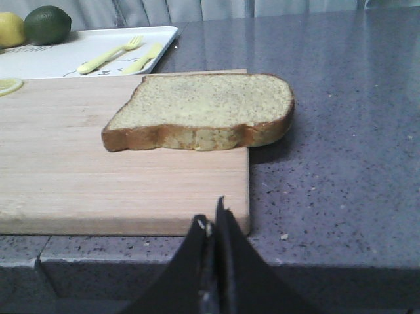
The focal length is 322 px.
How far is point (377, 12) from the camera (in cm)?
65.2
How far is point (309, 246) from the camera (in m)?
0.18
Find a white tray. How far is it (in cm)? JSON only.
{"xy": [59, 53], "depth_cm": 55.6}
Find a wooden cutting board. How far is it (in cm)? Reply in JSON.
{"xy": [99, 170], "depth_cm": 22.7}
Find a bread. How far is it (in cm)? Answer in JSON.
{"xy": [204, 108], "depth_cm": 25.9}
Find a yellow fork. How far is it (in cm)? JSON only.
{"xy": [108, 55], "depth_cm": 49.0}
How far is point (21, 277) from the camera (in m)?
0.19
